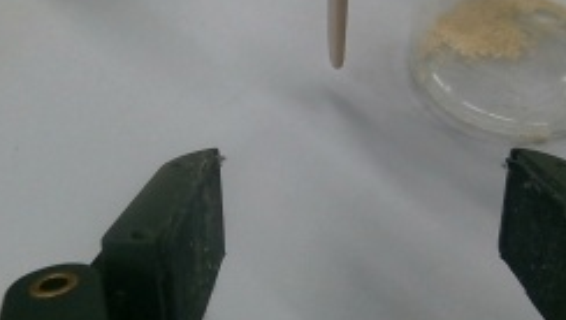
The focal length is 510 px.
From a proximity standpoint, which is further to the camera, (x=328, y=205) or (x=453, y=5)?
(x=328, y=205)

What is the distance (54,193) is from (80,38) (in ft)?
0.278

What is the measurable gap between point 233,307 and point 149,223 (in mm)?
87

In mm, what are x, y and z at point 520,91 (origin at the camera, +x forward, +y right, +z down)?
(159, 78, -22)

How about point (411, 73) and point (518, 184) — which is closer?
point (518, 184)

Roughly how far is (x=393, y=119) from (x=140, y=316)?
5.20 inches

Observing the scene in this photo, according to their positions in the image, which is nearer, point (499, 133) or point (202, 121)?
point (499, 133)

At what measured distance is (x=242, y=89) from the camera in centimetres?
20.5

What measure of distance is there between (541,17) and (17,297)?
13.6 centimetres

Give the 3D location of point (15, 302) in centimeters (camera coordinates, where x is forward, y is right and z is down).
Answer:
(6.7, -3.4, 1.8)

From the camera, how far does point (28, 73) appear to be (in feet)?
0.763

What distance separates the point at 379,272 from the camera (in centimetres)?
15.2

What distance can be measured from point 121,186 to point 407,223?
10.3 cm

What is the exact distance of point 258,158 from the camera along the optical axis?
18.4 centimetres

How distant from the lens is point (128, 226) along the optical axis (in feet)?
0.247

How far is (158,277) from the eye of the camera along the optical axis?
71 millimetres

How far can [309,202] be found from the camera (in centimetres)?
17.0

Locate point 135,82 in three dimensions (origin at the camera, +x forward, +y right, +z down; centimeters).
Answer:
(21.7, -6.1, -3.3)

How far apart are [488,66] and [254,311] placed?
0.347 ft

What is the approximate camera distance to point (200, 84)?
0.210 meters

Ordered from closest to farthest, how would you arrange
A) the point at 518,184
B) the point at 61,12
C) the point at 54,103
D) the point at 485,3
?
the point at 518,184, the point at 485,3, the point at 54,103, the point at 61,12

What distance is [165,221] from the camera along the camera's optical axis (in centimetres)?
7.6

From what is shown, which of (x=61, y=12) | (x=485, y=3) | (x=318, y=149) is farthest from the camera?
(x=61, y=12)
